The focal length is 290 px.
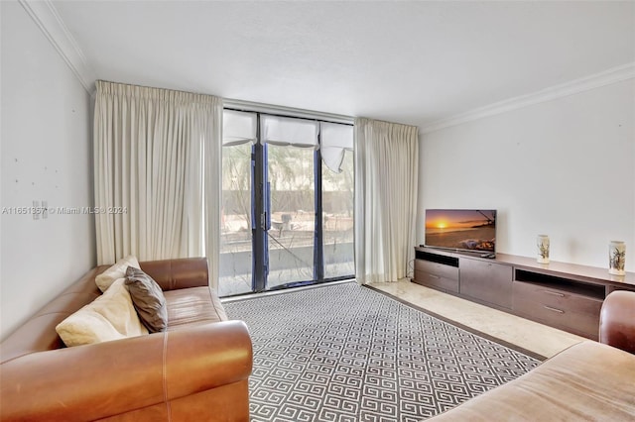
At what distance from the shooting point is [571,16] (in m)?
1.97

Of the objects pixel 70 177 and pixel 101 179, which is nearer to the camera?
pixel 70 177

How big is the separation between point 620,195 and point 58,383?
4.28 m

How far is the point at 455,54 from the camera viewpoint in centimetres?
247

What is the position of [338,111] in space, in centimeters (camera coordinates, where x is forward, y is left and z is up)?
(403, -30, 139)

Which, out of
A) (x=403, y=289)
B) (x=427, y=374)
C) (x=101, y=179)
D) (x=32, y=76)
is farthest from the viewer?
(x=403, y=289)

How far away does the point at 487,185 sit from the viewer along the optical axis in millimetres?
3928

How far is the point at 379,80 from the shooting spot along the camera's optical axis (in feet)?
9.82

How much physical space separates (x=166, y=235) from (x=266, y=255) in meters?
1.31

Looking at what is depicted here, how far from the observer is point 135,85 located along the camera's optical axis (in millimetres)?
3035

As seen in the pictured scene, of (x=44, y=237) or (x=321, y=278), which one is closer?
(x=44, y=237)

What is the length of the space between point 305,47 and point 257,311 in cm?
272

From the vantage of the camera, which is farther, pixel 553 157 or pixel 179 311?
pixel 553 157

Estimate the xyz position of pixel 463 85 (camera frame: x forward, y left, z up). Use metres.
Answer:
(3.14, -1.59, 1.37)

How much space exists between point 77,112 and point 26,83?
43.2 inches

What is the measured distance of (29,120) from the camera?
1.64m

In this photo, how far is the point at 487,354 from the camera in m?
2.32

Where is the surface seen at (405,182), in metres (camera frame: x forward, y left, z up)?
(4.68, -1.43, 0.46)

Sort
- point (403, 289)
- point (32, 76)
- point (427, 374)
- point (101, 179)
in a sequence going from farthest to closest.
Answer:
point (403, 289) → point (101, 179) → point (427, 374) → point (32, 76)

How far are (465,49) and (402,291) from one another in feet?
9.72

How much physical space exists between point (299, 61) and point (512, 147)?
2.88 meters

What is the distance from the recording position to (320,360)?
228 centimetres

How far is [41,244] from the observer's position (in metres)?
1.76
